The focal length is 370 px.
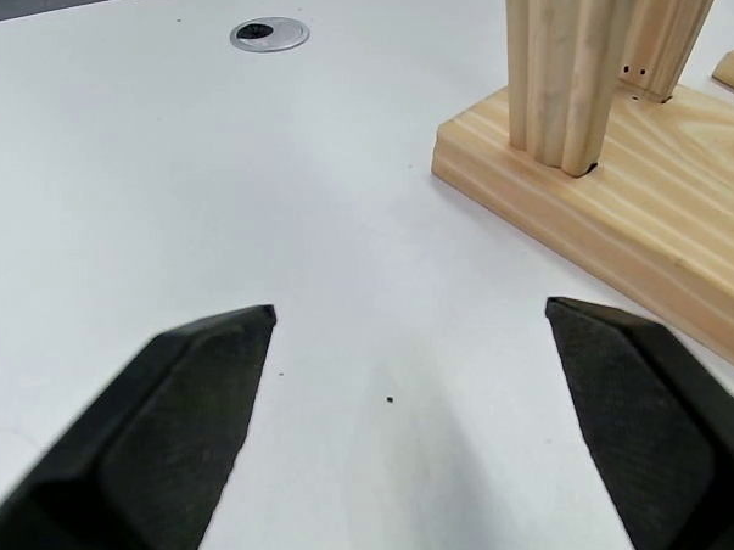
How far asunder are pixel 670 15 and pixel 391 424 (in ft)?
0.788

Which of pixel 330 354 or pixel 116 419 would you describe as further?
pixel 330 354

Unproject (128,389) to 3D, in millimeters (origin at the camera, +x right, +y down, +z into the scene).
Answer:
(-36, 18, 58)

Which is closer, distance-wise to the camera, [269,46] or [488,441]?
[488,441]

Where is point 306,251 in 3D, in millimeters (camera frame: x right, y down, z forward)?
(-29, -11, 178)

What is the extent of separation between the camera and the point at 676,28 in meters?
0.184

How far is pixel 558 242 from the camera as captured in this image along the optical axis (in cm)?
17.3

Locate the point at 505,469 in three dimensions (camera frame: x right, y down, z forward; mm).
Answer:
(47, 66, 119)

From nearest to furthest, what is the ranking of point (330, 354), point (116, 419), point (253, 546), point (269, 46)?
point (116, 419), point (253, 546), point (330, 354), point (269, 46)

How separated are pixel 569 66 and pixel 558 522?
6.37 inches

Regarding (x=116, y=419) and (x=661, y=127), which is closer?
(x=116, y=419)

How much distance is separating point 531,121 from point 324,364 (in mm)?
140

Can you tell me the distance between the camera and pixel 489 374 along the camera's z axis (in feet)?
0.458

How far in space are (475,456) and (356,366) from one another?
5.3 centimetres

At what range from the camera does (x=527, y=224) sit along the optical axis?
180mm

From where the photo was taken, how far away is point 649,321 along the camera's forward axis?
0.067m

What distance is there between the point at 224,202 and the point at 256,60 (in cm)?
15.0

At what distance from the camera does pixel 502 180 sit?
0.179 meters

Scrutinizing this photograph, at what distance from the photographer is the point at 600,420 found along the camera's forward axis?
0.070 metres

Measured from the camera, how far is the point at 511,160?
7.02 inches

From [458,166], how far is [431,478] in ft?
0.488

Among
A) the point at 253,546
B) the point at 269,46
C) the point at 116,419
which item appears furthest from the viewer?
the point at 269,46

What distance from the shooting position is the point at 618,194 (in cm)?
16.0
